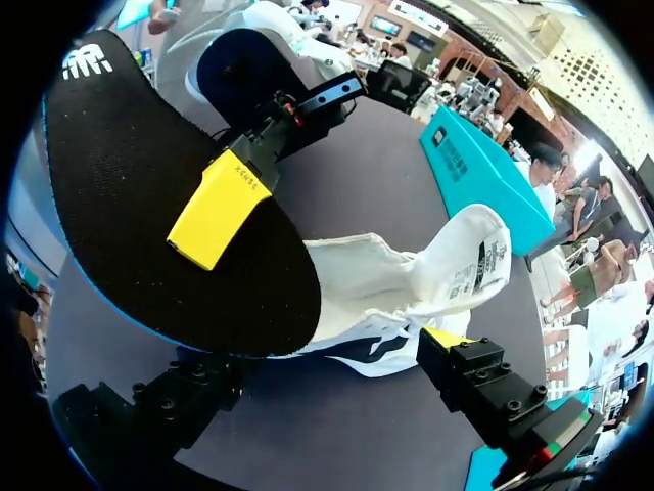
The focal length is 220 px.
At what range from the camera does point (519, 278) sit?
39.6 cm

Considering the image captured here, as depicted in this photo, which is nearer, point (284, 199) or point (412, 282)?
point (412, 282)

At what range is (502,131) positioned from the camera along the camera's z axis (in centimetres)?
327.7

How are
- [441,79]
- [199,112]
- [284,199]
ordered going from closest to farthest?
[284,199]
[199,112]
[441,79]

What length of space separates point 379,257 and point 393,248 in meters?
0.157

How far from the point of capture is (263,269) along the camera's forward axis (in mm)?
87

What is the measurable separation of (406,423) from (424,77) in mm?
2208

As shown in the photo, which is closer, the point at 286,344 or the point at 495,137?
the point at 286,344

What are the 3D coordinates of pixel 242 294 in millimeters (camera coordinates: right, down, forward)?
(-38, 16, 76)

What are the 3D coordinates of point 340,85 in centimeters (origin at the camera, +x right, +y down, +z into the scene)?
(0.0, -8.9, 9.1)

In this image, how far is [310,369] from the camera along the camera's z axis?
0.610 feet

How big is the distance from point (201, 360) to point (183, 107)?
23.13 inches

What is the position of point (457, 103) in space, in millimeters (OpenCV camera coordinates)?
(2640, -3350, 3494)

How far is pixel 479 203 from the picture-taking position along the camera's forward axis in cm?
32.3

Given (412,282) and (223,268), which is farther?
(412,282)

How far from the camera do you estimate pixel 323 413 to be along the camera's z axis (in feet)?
0.541

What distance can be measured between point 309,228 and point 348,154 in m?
0.205

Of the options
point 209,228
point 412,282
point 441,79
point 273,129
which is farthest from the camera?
point 441,79

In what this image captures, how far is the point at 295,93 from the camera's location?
0.106 meters

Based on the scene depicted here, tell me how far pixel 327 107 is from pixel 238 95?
2.46 inches

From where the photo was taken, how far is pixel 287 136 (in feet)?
0.333

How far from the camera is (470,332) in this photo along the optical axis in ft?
0.878

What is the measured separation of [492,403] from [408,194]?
1.251ft
